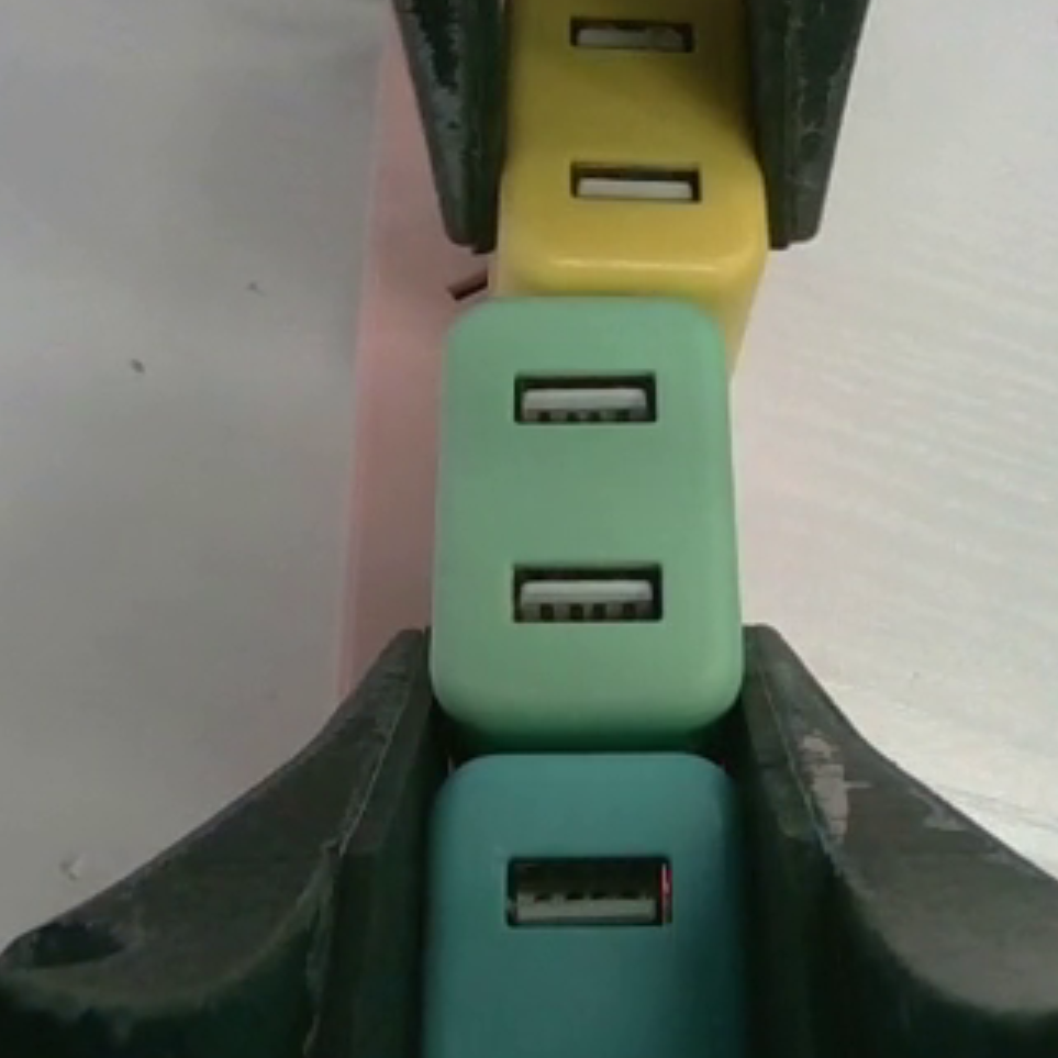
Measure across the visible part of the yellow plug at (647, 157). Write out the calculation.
Real size ≈ 2.3 cm
Opposite edges: (510, 149), (756, 164)
Apparent size = √((756 − 510)² + (164 − 149)²) = 246 px
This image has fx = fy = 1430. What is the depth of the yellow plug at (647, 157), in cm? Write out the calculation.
Distance from the camera = focal length × real size / apparent size = 1430 × 2.3 / 246 = 13.4 cm
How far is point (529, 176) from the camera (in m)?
0.13
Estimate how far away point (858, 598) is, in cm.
19.8
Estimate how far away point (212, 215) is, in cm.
21.6
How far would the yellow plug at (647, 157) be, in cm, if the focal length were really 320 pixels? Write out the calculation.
Distance from the camera = focal length × real size / apparent size = 320 × 2.3 / 246 = 3.0 cm
